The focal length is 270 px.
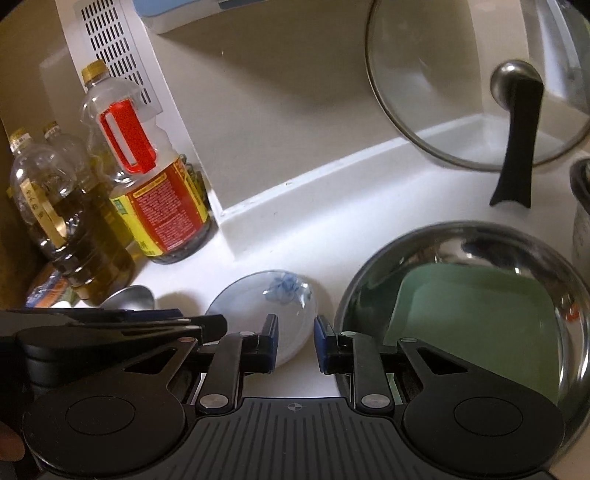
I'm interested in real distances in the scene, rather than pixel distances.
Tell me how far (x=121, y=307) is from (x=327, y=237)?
242mm

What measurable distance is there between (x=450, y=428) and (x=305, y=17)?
31.7 centimetres

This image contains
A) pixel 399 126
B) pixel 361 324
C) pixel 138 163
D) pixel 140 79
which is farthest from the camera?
pixel 140 79

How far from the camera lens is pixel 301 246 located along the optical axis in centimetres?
30.0

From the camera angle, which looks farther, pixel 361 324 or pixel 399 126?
pixel 399 126

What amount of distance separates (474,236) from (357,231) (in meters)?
0.128

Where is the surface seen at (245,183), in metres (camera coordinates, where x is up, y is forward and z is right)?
(0.073, 0.284, -0.050)

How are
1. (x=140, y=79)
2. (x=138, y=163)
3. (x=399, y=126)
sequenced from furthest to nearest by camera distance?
(x=140, y=79) > (x=399, y=126) > (x=138, y=163)

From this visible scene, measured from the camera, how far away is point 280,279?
9.78 inches

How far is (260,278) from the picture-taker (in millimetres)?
256

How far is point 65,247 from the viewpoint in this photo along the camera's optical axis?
0.267 m

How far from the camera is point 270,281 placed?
0.254m

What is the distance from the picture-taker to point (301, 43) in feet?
0.722

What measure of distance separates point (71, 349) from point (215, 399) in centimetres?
6.2

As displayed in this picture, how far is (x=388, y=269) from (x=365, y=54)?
9.39 inches

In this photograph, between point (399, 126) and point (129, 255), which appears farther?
point (129, 255)

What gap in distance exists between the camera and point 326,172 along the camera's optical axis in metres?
0.300

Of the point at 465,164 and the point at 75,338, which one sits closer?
the point at 75,338

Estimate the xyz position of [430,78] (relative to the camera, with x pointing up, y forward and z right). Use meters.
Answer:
(0.239, 0.290, 0.188)

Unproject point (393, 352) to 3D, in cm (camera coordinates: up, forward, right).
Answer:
(-3.3, 8.3, 3.3)

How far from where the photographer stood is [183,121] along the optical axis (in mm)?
226

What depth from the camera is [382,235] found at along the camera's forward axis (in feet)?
0.909

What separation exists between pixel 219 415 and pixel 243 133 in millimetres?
256
